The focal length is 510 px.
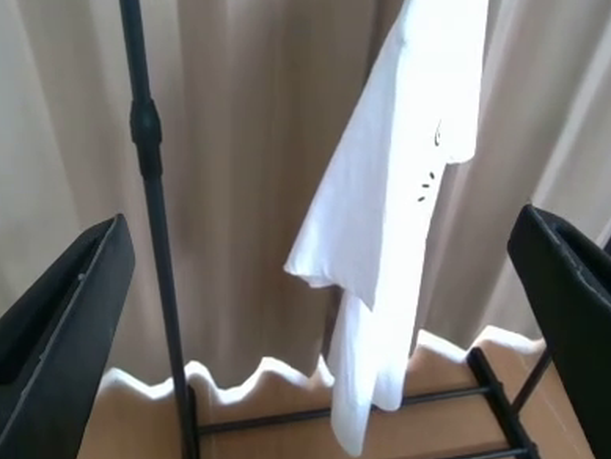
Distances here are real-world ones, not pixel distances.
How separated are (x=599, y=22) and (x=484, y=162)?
298 millimetres

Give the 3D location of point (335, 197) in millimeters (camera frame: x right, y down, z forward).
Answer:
(27, -30, 484)

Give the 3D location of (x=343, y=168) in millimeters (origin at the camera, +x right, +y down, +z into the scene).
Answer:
(33, -54, 467)

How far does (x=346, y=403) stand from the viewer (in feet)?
2.473

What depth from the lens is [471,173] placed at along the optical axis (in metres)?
1.042

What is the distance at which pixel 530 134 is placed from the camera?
96.5 cm

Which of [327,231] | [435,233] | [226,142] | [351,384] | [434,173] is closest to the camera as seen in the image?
[327,231]

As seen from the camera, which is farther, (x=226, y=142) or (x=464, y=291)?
(x=464, y=291)

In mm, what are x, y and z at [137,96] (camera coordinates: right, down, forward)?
(-179, -142, 548)

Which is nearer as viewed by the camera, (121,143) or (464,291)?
(121,143)

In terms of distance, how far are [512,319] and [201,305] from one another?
83.5cm

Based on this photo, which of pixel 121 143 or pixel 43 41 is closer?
pixel 43 41

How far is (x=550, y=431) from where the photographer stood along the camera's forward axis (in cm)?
122.6

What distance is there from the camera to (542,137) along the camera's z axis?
3.157 feet

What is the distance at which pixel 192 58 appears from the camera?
73.2 centimetres

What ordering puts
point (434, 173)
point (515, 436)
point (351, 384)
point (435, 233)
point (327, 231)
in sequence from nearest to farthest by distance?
point (327, 231), point (434, 173), point (351, 384), point (435, 233), point (515, 436)

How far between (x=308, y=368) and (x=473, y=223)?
1.698 feet

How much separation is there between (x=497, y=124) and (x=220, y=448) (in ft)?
2.919

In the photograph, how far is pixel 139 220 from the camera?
886mm

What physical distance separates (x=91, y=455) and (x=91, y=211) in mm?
594

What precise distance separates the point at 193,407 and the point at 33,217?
598 millimetres

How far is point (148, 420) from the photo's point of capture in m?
1.183

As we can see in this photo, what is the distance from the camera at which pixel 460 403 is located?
1270 millimetres
